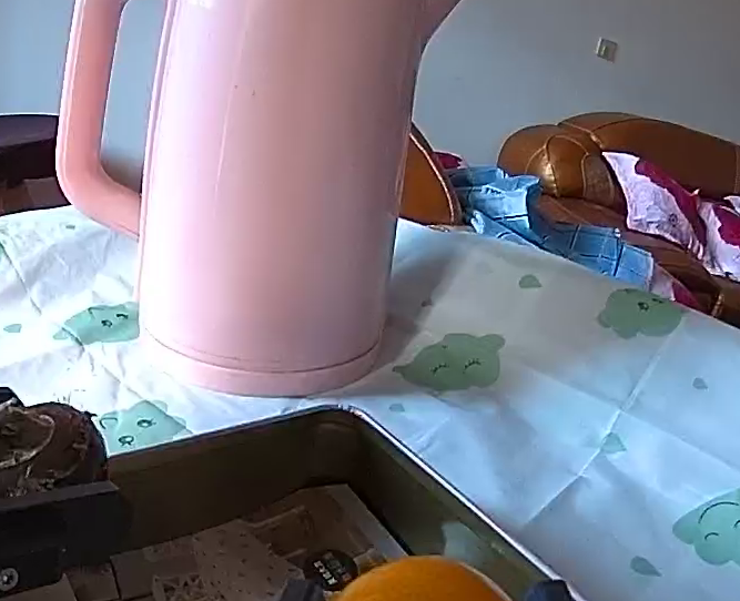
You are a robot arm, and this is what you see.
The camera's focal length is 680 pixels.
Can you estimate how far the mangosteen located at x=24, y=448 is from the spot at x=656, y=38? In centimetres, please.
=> 315.3 centimetres
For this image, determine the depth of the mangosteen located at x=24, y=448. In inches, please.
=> 5.5 inches
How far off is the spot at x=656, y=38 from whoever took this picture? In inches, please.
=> 106.9 inches
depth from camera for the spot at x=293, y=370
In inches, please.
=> 13.1 inches
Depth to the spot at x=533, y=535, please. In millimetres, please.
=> 256 millimetres
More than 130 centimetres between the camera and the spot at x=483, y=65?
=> Yes
